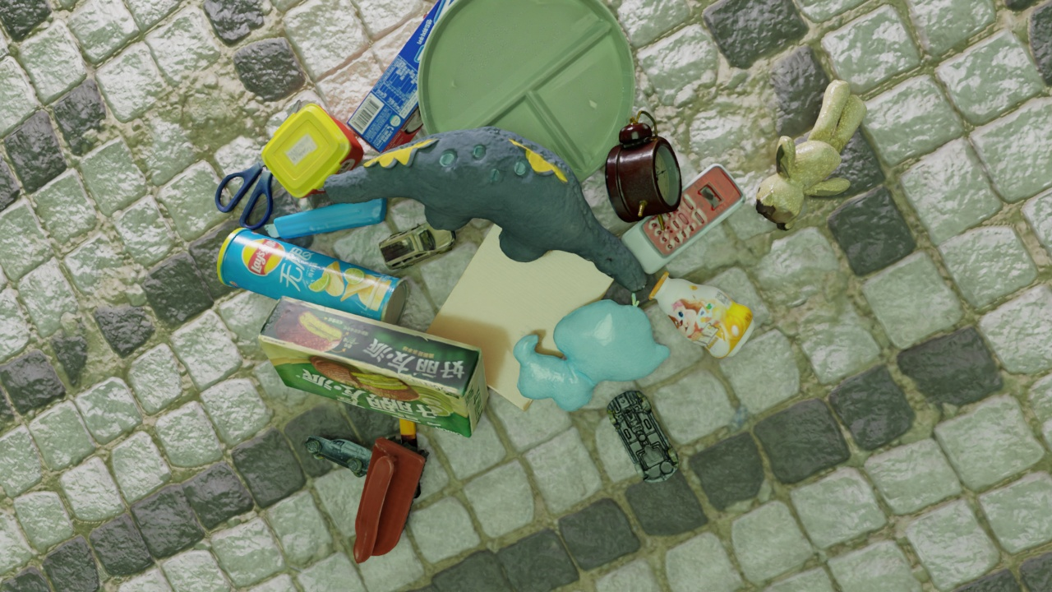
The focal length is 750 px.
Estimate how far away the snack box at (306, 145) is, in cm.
85.6
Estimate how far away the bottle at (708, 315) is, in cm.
79.8
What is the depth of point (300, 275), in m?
0.839
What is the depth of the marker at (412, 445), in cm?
89.9
